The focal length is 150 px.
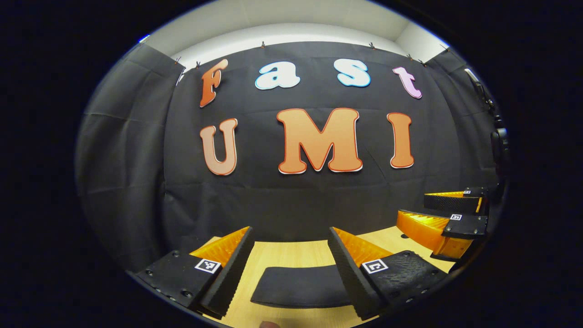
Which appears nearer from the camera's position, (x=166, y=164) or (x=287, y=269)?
(x=287, y=269)

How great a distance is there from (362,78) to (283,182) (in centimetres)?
73.5

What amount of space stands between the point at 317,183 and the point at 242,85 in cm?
66.4

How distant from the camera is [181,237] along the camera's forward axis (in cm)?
59.0

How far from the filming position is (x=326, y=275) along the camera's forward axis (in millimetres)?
370

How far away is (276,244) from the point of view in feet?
2.064

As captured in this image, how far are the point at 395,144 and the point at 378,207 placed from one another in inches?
13.33

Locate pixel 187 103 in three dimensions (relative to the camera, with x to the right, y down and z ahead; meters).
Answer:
(-0.633, -0.452, 0.633)

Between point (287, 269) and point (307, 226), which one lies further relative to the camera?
point (307, 226)

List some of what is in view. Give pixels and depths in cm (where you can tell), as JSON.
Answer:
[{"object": "pale wooden table", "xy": [291, 253], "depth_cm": 55.5}, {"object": "folded dark denim jeans", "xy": [300, 287]}]

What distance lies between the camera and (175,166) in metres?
0.634

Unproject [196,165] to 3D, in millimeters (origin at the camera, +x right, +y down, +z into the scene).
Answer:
(-499, -21, 646)

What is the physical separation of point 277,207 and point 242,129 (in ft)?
1.409

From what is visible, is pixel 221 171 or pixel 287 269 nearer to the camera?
pixel 287 269

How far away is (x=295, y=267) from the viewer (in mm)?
442

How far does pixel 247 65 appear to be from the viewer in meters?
0.598

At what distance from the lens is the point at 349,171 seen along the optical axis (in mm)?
604

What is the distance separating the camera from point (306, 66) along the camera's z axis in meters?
0.582
